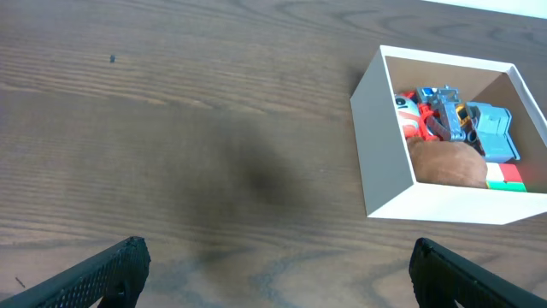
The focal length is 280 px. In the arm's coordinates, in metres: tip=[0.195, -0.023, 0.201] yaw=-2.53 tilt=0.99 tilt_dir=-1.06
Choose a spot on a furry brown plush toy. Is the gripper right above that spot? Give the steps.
Furry brown plush toy: at (449, 163)
Where the gripper would land: (241, 293)
Gap right in the image: about 0.199 m
Gap up in the image: about 0.116 m
Image right, in the arm's axes = (cos(yaw), sin(yaw)) = (cos(-2.53), sin(-2.53)) = (-0.819, -0.574)
Image up, in the arm's axes = (-sin(yaw), cos(yaw)) = (0.574, -0.819)
Move = gap right * image right + gap up * image up = 0.199 * (-0.819, -0.574) + 0.116 * (0.574, -0.819) = (-0.096, -0.209) m
Target = tip + move = (0.195, -0.023) + (-0.096, -0.209) = (0.099, -0.232) m
Distance to move = sqrt((-0.096)^2 + (-0.209)^2) = 0.230 m
Lined up (within 0.02 m)? 0.230 >= 0.02, so no
